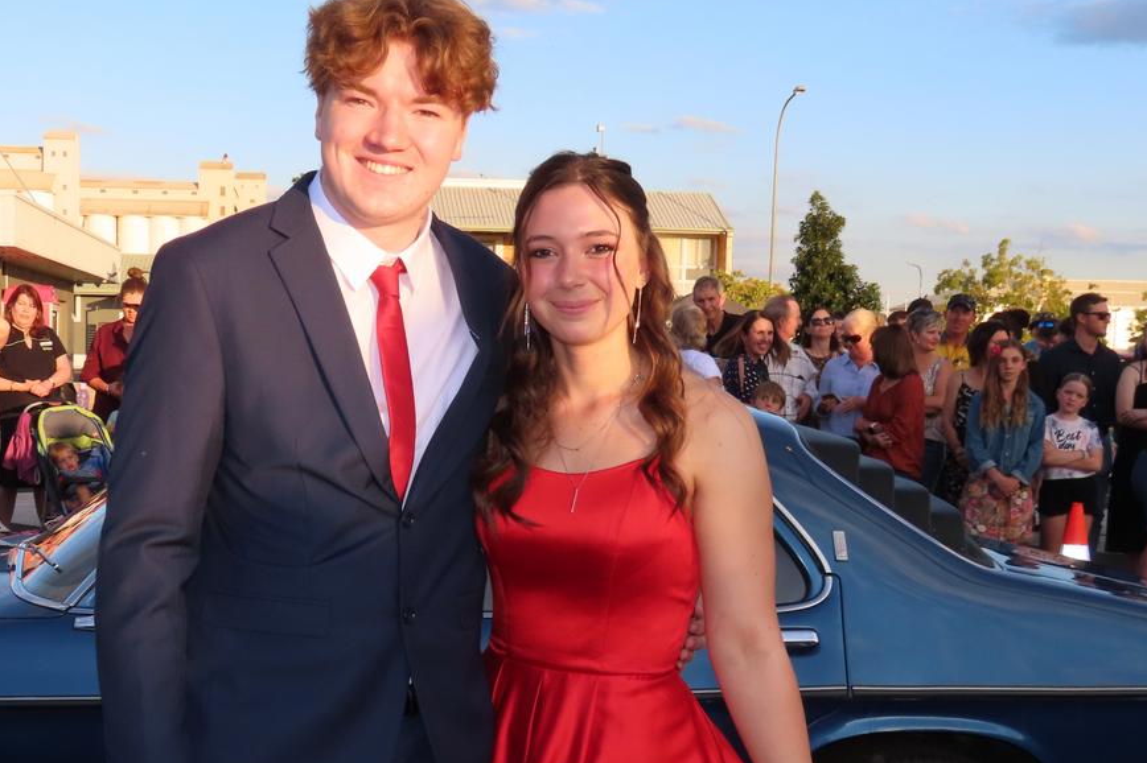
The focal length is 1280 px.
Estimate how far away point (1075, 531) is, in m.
5.625
